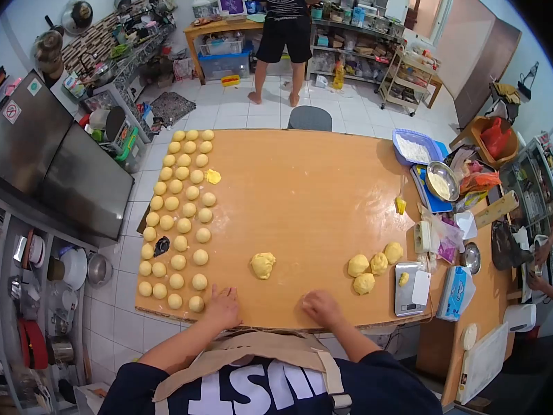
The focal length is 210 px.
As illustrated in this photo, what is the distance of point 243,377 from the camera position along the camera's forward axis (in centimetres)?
20.9

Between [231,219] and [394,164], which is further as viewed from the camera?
[394,164]

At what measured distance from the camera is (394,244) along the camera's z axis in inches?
24.08

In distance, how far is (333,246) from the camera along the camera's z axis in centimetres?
64.3

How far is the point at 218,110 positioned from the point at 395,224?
183.6 cm

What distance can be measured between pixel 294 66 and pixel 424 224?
1622mm

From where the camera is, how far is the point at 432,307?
21.05 inches

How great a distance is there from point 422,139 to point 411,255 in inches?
21.11

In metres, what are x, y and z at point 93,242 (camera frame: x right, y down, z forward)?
(-1.399, 0.255, 1.171)

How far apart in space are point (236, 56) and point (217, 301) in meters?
2.275

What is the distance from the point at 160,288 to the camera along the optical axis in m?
0.550

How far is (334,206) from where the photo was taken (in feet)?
2.294

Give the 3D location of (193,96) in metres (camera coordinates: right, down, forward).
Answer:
(-0.890, -1.242, 1.992)

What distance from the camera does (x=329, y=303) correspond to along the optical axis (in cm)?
50.8

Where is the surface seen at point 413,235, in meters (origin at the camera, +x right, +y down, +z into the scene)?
(0.489, 0.093, 0.640)

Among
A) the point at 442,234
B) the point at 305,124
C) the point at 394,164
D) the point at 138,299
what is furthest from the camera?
the point at 305,124

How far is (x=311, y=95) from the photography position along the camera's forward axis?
2.003m

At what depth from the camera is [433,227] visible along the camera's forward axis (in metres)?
0.620

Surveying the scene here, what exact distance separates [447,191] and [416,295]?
416 mm

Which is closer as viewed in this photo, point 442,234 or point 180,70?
point 442,234

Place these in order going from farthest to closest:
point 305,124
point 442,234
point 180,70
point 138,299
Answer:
point 180,70 → point 305,124 → point 442,234 → point 138,299

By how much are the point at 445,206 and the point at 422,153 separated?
24.9 cm
